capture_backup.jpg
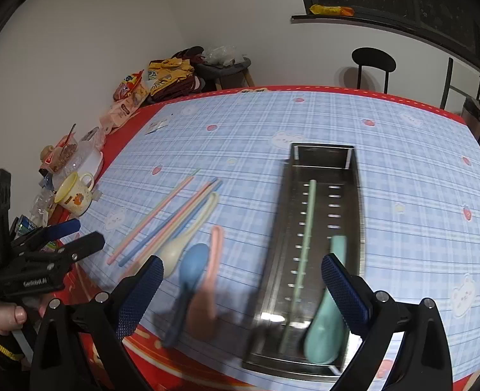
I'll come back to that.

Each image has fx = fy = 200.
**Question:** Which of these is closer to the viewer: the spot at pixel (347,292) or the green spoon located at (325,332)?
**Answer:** the spot at pixel (347,292)

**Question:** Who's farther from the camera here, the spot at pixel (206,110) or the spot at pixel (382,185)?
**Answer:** the spot at pixel (206,110)

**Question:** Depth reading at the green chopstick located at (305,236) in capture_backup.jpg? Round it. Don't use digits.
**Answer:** twenty-two centimetres

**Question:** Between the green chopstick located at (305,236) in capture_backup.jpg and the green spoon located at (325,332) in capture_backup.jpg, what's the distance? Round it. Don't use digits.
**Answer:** twelve centimetres

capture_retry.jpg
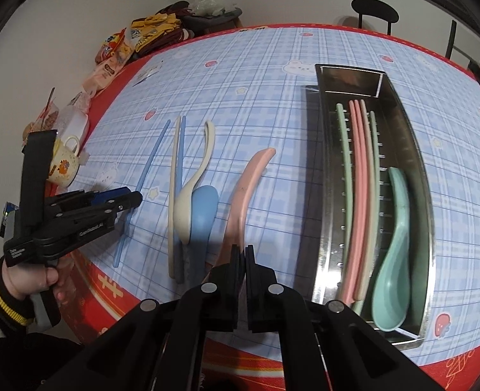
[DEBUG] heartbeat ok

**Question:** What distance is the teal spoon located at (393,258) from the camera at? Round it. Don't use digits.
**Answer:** twelve centimetres

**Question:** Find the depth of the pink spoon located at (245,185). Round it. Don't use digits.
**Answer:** fourteen centimetres

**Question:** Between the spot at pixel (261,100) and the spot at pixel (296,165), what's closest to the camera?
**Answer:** the spot at pixel (296,165)

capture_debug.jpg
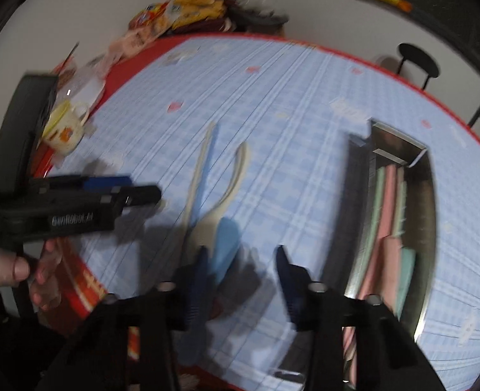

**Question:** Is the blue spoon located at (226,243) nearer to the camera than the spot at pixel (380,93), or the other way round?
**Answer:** the blue spoon located at (226,243)

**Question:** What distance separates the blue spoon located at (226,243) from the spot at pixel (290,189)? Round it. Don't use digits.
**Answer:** nine centimetres

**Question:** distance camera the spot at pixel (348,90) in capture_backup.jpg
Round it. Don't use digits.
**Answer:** forty-two centimetres

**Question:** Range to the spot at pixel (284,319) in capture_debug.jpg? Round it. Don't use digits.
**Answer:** fourteen centimetres

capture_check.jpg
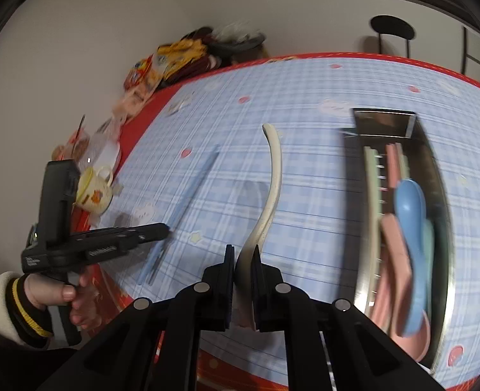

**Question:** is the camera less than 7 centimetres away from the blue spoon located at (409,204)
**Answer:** no

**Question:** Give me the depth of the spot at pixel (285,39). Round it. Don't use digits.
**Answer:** eighty-nine centimetres

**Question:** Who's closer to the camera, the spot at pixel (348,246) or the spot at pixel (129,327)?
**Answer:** the spot at pixel (129,327)

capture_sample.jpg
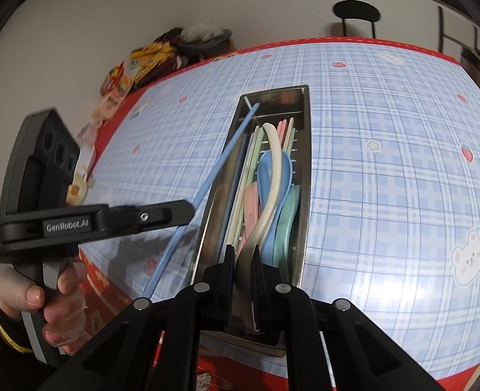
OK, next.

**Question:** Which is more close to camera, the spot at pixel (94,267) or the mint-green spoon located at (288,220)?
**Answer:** the mint-green spoon located at (288,220)

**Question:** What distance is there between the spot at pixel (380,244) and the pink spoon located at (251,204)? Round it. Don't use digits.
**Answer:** thirteen centimetres

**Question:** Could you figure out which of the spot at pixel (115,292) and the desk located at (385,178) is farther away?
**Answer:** the spot at pixel (115,292)

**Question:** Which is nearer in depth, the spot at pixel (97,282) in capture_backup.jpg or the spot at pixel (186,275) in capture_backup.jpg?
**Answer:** the spot at pixel (186,275) in capture_backup.jpg

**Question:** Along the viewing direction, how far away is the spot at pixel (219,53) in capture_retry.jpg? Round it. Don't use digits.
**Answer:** thirty-five centimetres

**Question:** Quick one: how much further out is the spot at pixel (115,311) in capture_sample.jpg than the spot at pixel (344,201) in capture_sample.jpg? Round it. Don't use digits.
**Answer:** five centimetres

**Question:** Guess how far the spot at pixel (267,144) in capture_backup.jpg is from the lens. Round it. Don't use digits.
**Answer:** thirty-five centimetres

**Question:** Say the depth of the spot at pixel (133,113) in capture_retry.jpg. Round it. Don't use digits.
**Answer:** thirty-four centimetres

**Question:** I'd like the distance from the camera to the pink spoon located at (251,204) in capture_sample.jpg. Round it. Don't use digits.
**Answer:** nineteen centimetres

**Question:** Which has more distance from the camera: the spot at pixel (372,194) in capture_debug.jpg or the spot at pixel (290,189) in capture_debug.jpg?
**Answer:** the spot at pixel (290,189) in capture_debug.jpg

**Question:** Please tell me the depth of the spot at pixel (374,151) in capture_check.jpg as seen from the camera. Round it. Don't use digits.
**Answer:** twenty centimetres

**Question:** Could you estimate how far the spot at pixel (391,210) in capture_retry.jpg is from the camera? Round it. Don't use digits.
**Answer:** fourteen centimetres

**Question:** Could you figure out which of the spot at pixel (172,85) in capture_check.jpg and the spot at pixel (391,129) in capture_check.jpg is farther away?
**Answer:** the spot at pixel (172,85) in capture_check.jpg

